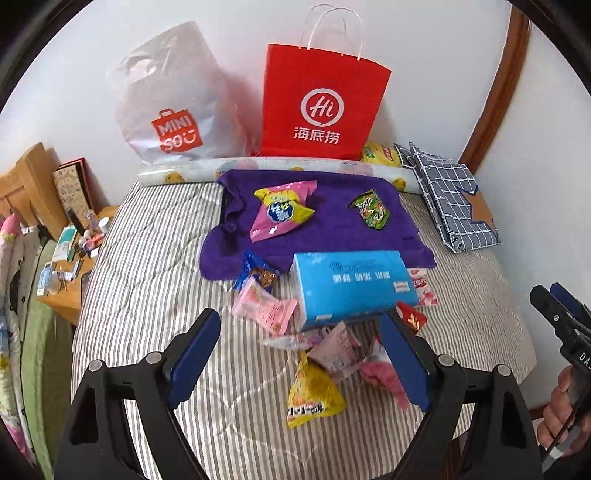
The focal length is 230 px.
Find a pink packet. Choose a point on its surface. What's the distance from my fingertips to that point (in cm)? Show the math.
Where the fingertips would meet: at (299, 310), depth ~ 13.1 cm
Pink packet: at (264, 308), depth ~ 26.1 cm
Ahead = object depth - fingertip depth = 26.1 - 13.1 = 13.0 cm
Right of the fingertips ~ -4.2 cm
Down from the fingertips ~ 3.3 cm
Distance = sqrt(ahead**2 + right**2 + down**2) = sqrt(13.0**2 + (-4.2)**2 + 3.3**2) = 14.1 cm
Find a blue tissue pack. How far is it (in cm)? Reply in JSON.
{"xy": [355, 284], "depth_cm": 26.0}
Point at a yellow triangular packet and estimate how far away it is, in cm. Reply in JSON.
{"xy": [314, 395], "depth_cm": 19.6}
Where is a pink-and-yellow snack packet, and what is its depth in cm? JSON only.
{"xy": [279, 214], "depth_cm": 33.4}
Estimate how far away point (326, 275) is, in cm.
26.2
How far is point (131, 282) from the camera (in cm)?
27.1
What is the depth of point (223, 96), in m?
0.325
